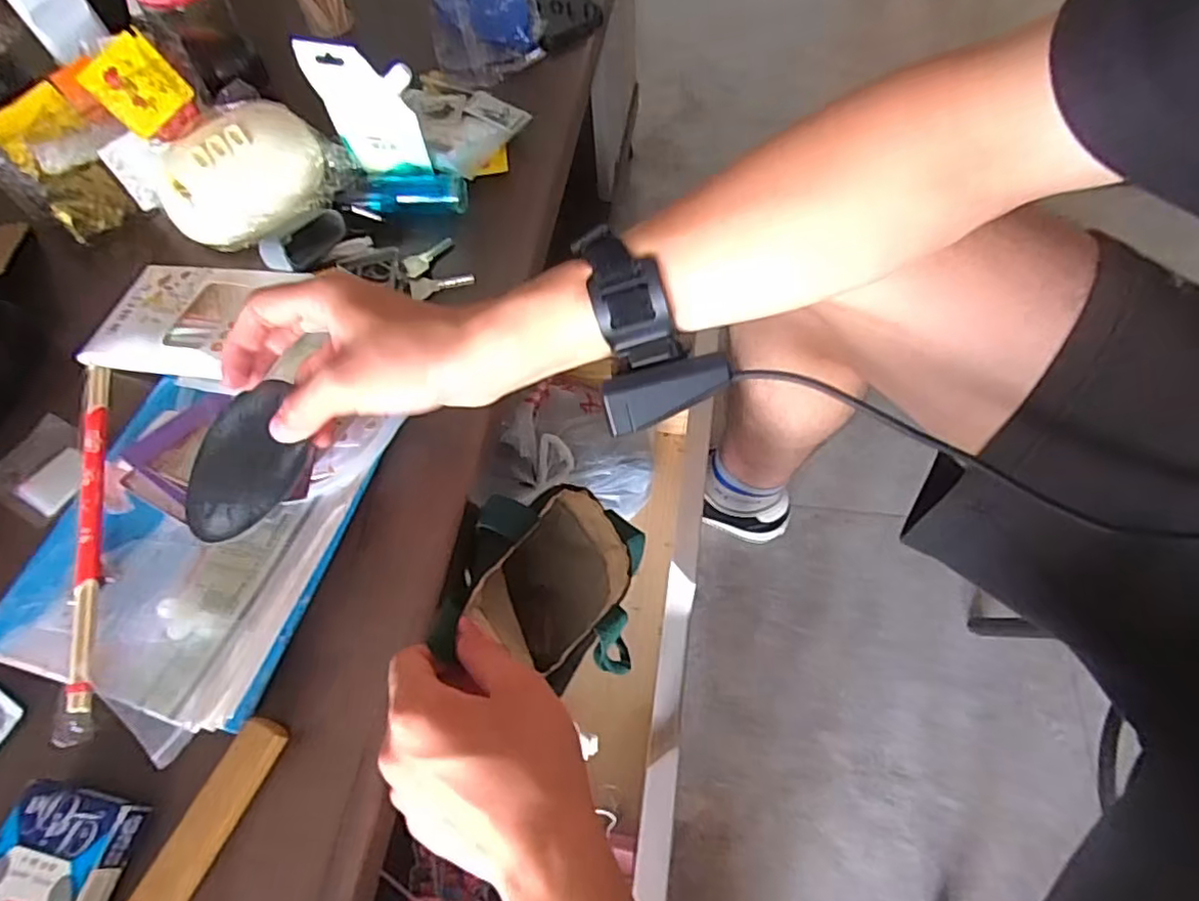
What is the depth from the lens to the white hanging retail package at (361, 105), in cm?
50.4
